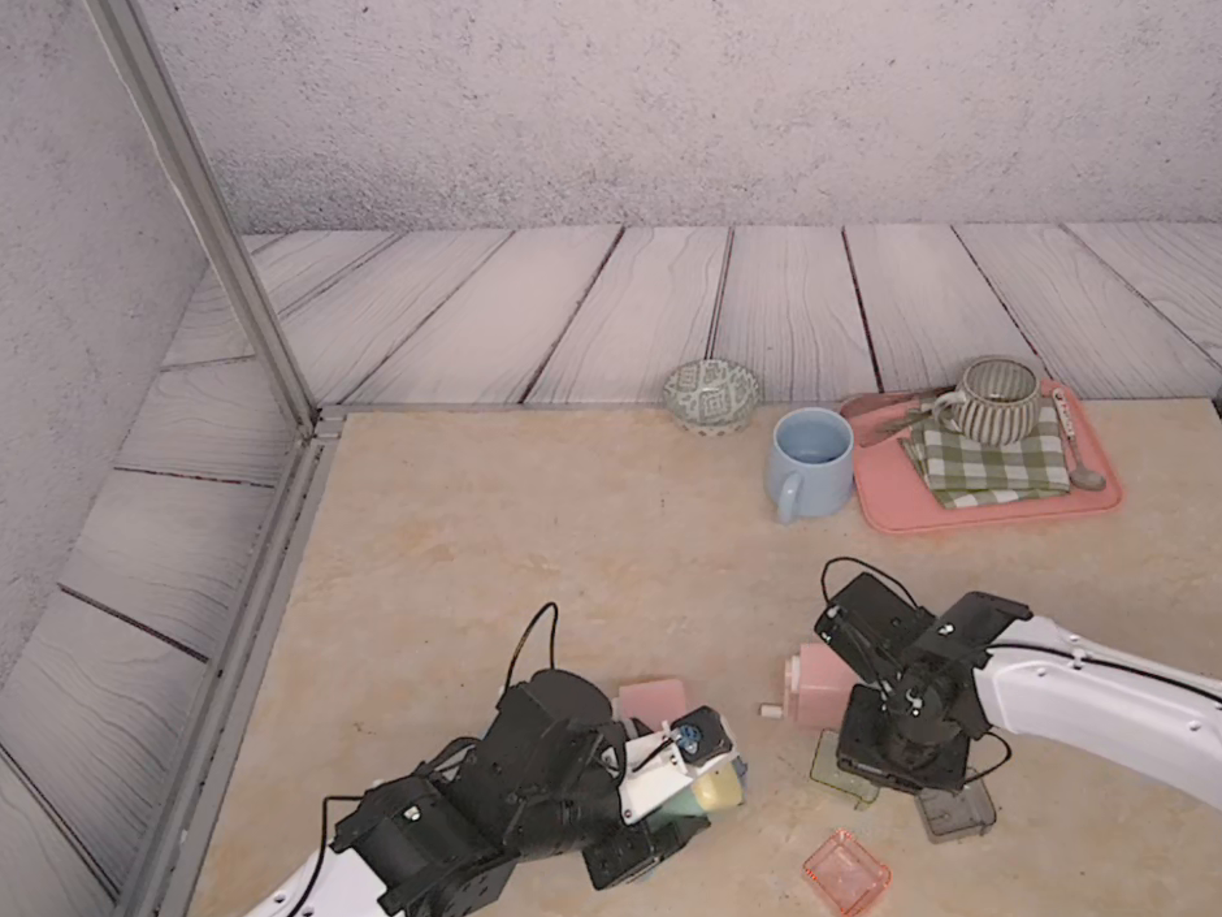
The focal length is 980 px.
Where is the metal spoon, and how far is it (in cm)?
(1086, 481), 114.4 cm
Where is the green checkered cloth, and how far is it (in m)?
(958, 472), 1.147 m
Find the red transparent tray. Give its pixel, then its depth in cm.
(840, 866), 87.0 cm
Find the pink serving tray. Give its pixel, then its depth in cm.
(889, 496), 114.0 cm
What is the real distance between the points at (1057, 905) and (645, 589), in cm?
49.9
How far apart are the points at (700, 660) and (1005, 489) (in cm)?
40.9
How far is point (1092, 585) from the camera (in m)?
1.059
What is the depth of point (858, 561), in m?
0.780
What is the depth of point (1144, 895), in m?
0.854
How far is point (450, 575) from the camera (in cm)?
108.4
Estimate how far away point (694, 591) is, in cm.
107.7
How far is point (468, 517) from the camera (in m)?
1.131
